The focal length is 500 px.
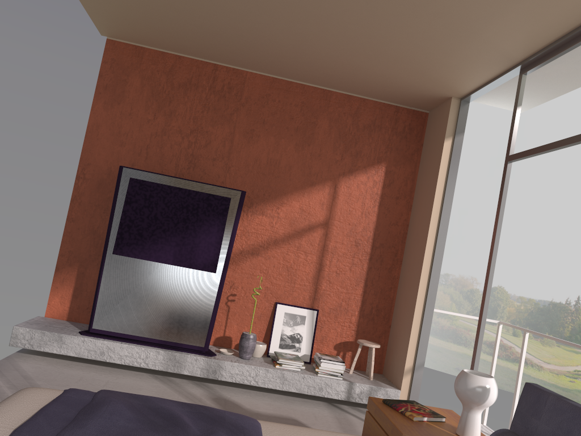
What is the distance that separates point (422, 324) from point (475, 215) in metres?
17.6

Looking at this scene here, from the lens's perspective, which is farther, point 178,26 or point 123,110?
point 123,110

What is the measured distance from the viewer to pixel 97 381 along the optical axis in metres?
4.18

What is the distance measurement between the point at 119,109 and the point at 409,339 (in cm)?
368

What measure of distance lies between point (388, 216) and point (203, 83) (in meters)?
2.41

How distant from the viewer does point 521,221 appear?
66.1ft

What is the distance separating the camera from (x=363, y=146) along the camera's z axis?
5425 millimetres

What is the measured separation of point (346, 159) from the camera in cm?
540

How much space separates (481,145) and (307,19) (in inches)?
762

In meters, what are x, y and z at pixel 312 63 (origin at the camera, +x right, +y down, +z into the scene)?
(0.21, -1.47, 4.81)

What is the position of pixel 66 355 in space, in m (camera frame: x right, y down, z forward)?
(-2.12, 1.30, 4.74)

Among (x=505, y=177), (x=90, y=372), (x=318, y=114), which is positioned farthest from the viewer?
(x=318, y=114)

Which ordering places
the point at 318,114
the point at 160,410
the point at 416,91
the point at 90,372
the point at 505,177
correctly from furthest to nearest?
the point at 318,114 > the point at 416,91 > the point at 90,372 > the point at 505,177 > the point at 160,410

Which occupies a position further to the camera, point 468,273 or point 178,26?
point 468,273

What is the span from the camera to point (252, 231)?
524 cm

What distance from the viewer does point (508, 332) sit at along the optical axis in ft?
64.9

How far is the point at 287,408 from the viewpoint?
4.45m

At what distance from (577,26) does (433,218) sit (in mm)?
2085

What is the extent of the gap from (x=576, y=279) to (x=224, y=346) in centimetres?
1782

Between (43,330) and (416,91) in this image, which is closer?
(43,330)

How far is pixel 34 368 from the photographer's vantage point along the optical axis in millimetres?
4203

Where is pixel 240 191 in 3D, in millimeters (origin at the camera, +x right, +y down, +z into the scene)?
(-480, -261, 4867)

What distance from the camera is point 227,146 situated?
5251 millimetres
